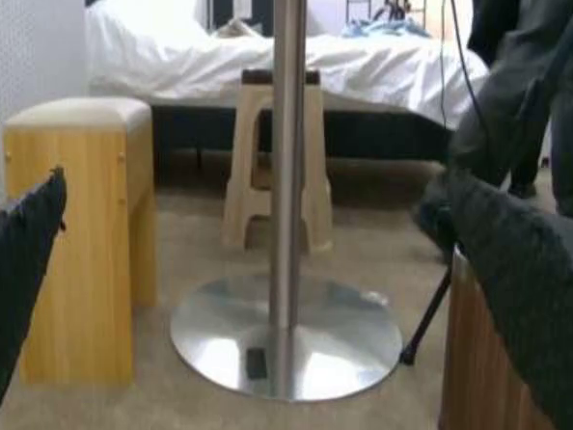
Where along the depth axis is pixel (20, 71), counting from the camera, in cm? 113 cm
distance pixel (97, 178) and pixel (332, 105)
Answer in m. 1.39 m
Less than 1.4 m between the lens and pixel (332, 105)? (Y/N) N
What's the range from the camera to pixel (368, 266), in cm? 158 cm
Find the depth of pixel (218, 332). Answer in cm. 112 cm
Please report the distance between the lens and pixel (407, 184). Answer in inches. 102 in
